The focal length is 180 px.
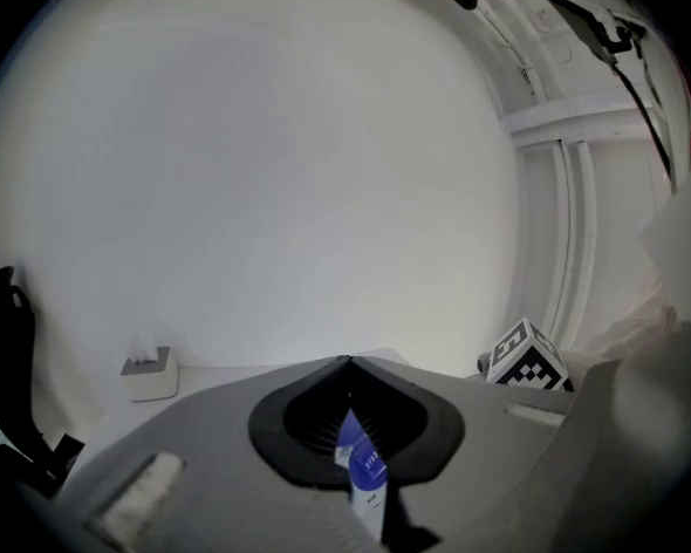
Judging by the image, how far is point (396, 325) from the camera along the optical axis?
22.74 inches

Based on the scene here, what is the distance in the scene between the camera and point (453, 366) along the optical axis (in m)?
0.809

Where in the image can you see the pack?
(364,473)

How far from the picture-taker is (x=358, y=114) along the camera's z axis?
390mm

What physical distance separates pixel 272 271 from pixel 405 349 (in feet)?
1.783

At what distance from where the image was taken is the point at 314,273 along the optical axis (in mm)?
439

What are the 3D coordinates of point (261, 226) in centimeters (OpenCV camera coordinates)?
(-19.0, -11.3, 37.1)

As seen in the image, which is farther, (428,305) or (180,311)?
(428,305)

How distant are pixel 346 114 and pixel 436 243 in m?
0.495

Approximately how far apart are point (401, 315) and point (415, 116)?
69.2 cm

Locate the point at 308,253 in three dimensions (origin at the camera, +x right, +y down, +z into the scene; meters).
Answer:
(-0.090, -0.056, 0.423)

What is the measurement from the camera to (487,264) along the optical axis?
753 mm

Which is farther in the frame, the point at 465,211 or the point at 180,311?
the point at 465,211

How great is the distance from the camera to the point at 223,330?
1.245 ft

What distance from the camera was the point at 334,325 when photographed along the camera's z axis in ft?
1.611

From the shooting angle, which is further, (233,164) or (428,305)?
(428,305)

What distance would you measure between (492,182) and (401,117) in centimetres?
62.4

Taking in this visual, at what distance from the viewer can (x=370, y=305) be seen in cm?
52.1
